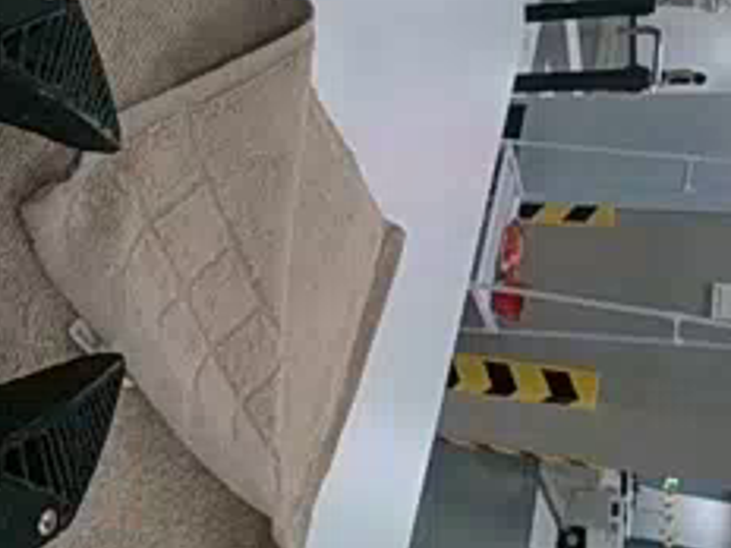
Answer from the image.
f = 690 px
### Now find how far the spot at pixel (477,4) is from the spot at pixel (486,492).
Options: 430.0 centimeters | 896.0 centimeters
430.0 centimeters

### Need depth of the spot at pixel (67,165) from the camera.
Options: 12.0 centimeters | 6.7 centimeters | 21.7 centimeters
21.7 centimeters

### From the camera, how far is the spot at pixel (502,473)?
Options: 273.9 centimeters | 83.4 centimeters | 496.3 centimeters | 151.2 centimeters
496.3 centimeters

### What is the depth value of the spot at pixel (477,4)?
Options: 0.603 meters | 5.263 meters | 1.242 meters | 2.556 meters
0.603 meters

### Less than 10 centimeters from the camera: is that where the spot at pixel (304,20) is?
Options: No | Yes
No

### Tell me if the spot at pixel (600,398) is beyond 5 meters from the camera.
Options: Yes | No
No

